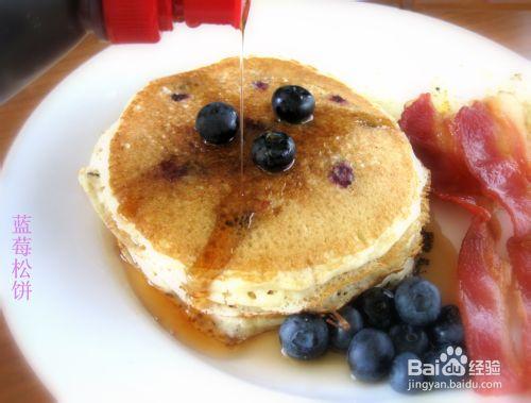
measured depth of the golden pancake near column 252, row 207 ... 10 in
the spot at pixel column 41, row 195 to the golden pancake near column 252, row 207 dist ... 3 in
depth reading for the bacon strip near column 487, row 307 ... 10 in
the blueberry near column 370, row 354 compared to the spot at pixel column 53, row 144, nearer ... the blueberry near column 370, row 354
